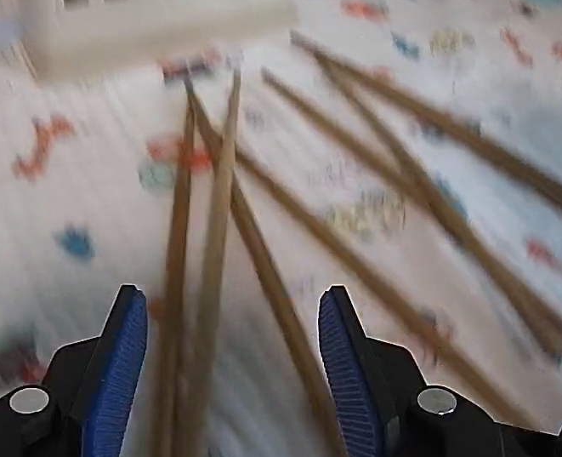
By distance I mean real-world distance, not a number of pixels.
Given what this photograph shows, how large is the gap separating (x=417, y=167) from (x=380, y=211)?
0.04m

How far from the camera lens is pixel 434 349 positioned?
0.650 ft

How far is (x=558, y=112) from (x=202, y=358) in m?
0.31

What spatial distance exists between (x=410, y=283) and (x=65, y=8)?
22.0cm

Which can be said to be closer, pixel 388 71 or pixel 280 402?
pixel 280 402

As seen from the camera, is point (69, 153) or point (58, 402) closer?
point (58, 402)

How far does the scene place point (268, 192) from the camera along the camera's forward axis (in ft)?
0.79

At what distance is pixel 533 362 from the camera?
0.20m

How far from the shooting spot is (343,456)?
0.546 feet

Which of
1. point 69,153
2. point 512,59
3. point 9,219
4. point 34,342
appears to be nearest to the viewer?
point 34,342

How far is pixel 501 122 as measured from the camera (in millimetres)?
317

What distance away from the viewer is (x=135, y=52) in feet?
0.94

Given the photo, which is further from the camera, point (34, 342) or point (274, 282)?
point (274, 282)

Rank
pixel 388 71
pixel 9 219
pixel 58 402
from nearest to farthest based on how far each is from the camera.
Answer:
1. pixel 58 402
2. pixel 9 219
3. pixel 388 71

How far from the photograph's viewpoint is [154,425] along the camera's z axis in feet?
0.53

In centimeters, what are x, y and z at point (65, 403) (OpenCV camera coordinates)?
(-3.4, 3.0, 7.7)

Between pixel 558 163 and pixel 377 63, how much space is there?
5.45 inches

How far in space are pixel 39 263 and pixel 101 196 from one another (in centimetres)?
4.4

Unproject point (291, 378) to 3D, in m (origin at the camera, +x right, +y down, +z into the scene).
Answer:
(0.004, 0.054, 0.183)

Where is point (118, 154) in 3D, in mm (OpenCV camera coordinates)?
(-78, -35, 241)

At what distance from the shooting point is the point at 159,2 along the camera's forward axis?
0.27 metres

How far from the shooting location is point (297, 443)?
0.17 m

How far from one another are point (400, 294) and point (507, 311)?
2.05 inches
